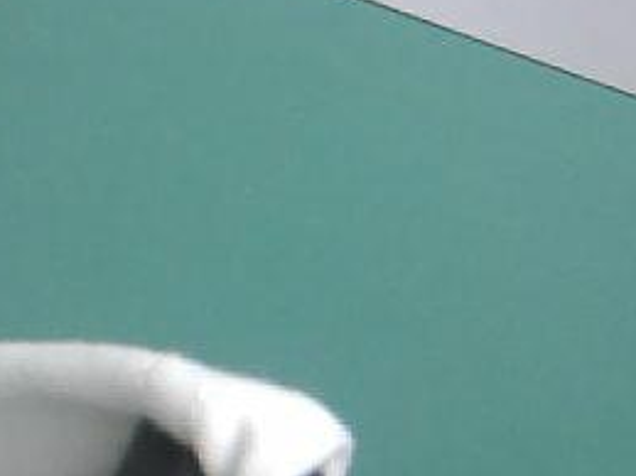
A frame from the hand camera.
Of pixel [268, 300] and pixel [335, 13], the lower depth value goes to pixel [268, 300].
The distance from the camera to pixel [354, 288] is 497 mm.
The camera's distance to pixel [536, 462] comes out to 493 mm.
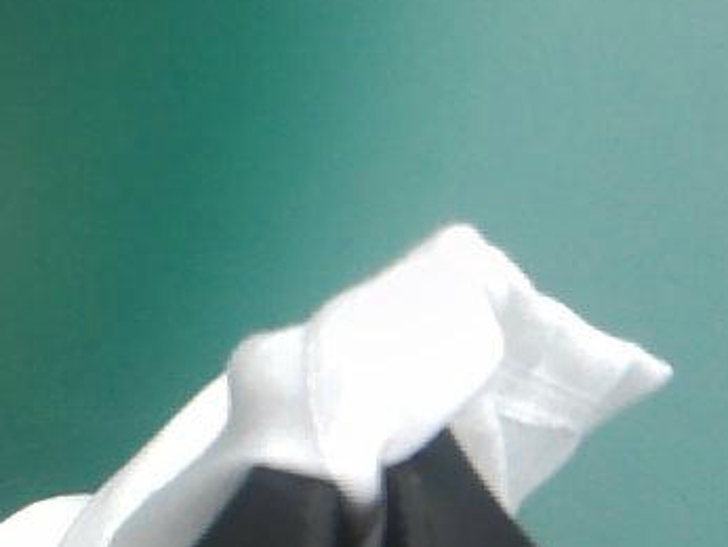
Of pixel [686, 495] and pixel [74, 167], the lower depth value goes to pixel [686, 495].
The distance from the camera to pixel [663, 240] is 512 mm.
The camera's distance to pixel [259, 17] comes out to 596 mm.
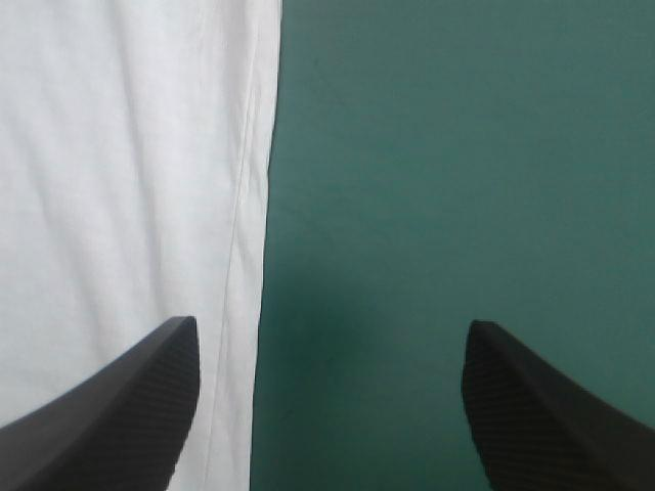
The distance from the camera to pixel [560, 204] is 278 mm.
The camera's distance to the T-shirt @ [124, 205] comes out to 259 mm.
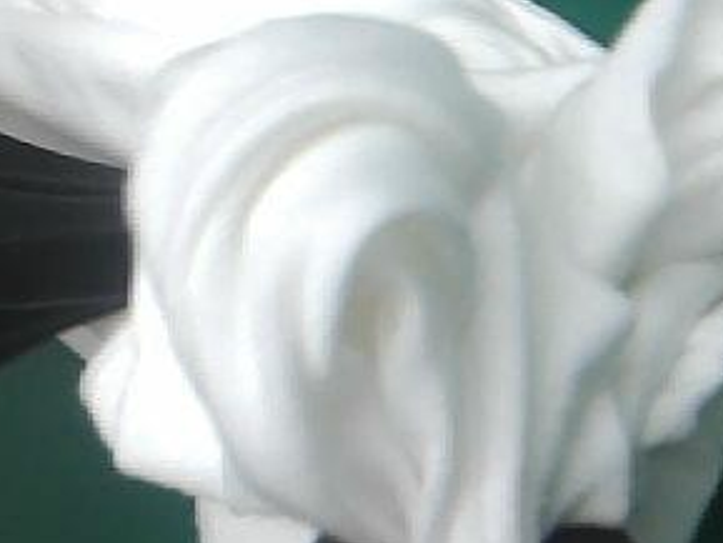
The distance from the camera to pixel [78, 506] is 395 mm.
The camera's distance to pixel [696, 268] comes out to 111 mm.
